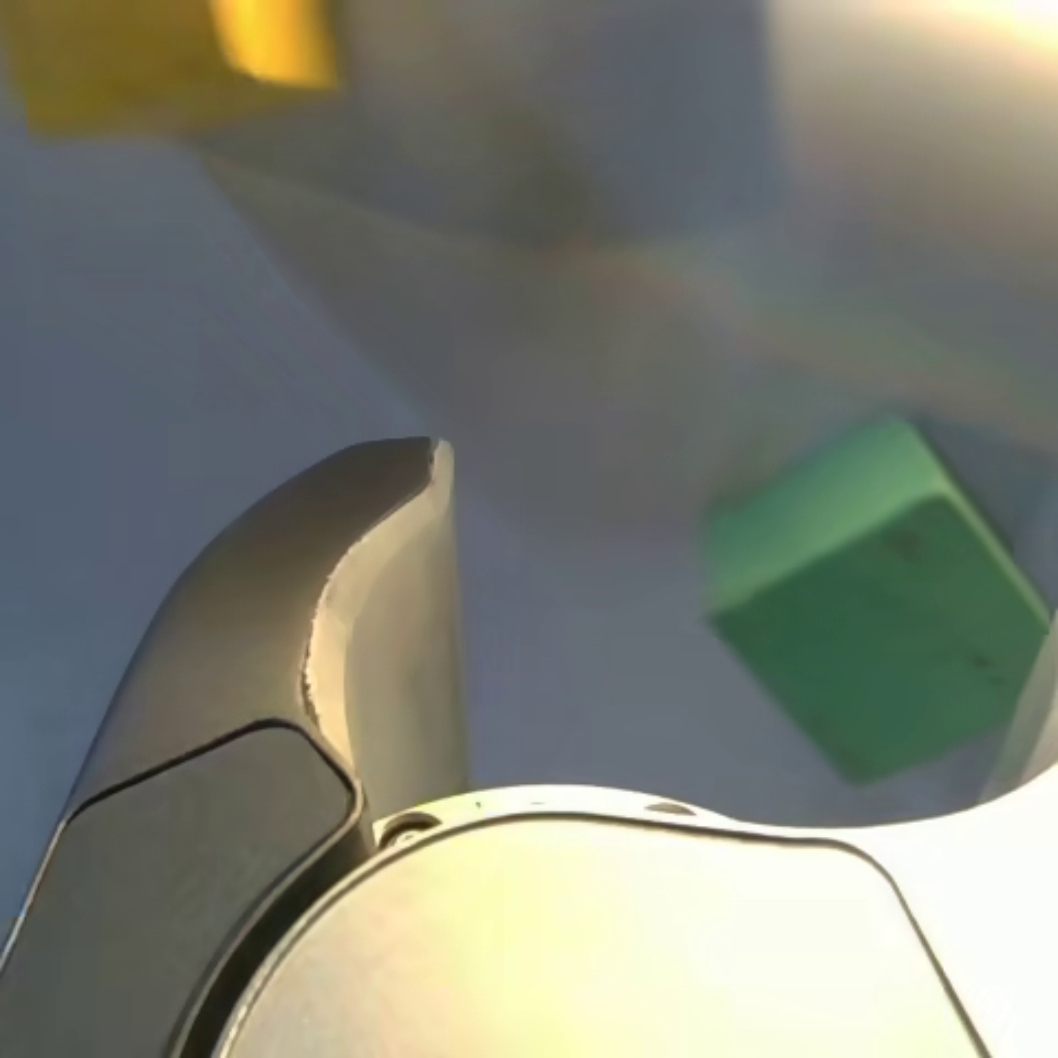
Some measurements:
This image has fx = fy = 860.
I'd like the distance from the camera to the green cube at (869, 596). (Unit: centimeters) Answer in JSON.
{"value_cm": 14.1}
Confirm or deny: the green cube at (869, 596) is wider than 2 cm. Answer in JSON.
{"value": true}
